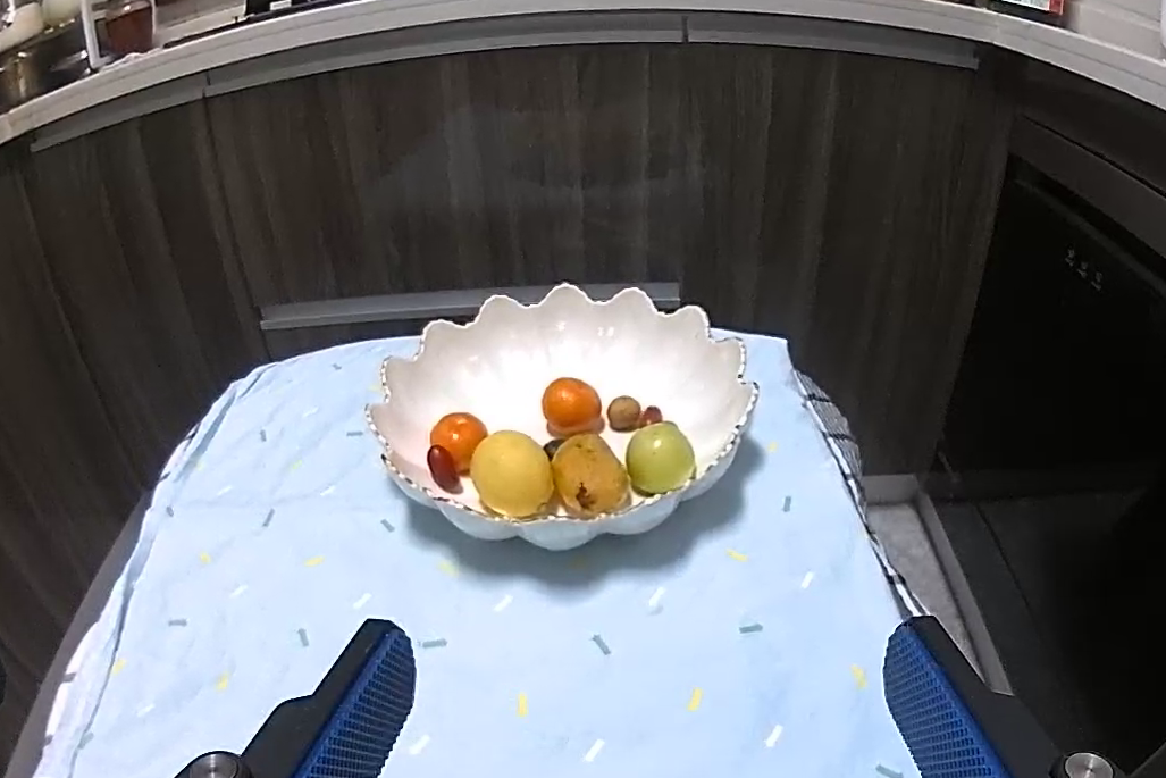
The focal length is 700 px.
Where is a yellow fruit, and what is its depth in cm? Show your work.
Location: (512, 470)
Edge pixels: (472, 481), (551, 468)
Apparent size = sqrt((551 - 472)^2 + (481 - 468)^2) = 80 px
Actual size ≈ 5.4 cm
Distance = focal length * actual size / apparent size = 700 * 5.4 / 80 = 47.3 cm
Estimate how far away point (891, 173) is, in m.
0.790
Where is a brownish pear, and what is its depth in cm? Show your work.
Location: (586, 477)
Edge pixels: (552, 482), (625, 468)
Apparent size = sqrt((625 - 552)^2 + (482 - 468)^2) = 74 px
Actual size ≈ 5.0 cm
Distance = focal length * actual size / apparent size = 700 * 5.0 / 74 = 47.3 cm
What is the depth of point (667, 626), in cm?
41.6
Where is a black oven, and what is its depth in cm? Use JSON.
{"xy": [1150, 448], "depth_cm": 52.6}
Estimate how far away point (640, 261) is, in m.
0.860
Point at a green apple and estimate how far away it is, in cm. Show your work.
Location: (660, 456)
Edge pixels: (648, 425), (670, 491)
Apparent size = sqrt((670 - 648)^2 + (491 - 425)^2) = 70 px
Actual size ≈ 4.9 cm
Distance = focal length * actual size / apparent size = 700 * 4.9 / 70 = 49.0 cm
